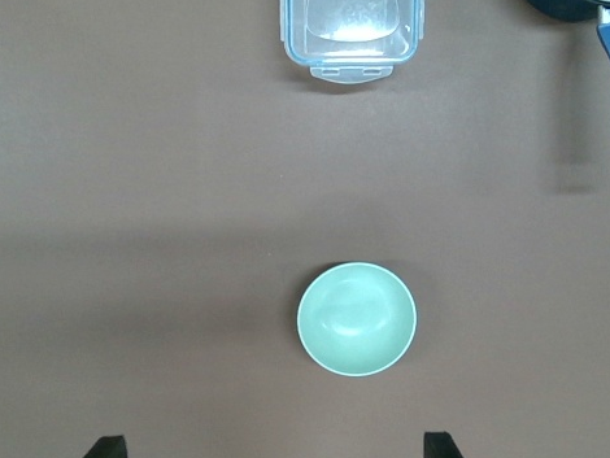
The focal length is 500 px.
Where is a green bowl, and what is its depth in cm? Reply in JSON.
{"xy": [357, 318], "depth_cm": 61.8}
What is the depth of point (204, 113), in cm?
57.6
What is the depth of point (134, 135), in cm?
58.1
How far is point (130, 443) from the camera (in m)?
0.66
